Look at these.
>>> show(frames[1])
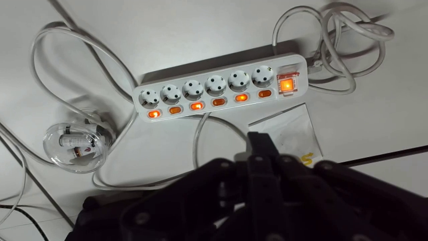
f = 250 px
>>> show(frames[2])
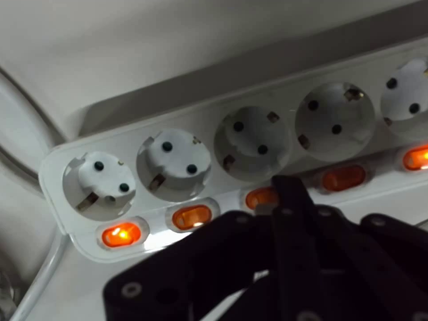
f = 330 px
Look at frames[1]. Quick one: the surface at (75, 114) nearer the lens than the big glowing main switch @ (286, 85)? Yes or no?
no
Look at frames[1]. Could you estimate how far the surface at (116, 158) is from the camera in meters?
It's 0.567 meters away.
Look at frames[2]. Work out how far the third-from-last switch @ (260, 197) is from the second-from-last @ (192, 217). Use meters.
My estimate is 0.039 meters.
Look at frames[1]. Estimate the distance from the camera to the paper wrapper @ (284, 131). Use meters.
About 0.532 meters.
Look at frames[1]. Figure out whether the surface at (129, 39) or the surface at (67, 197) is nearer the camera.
The surface at (129, 39) is the nearer one.
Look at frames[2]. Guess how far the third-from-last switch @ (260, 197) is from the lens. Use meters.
It's about 0.176 meters away.
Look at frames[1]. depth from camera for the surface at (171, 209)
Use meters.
Estimated at 0.090 meters.
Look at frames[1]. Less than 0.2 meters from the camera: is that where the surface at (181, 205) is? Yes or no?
yes
